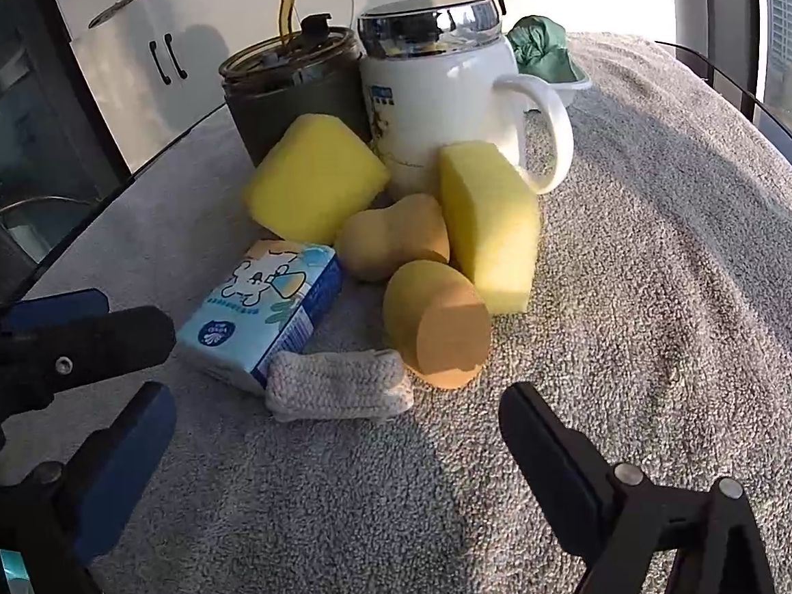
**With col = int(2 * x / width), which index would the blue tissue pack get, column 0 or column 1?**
column 0

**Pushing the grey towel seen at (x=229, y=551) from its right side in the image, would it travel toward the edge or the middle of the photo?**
the edge

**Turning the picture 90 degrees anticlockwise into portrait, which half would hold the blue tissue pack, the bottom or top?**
bottom

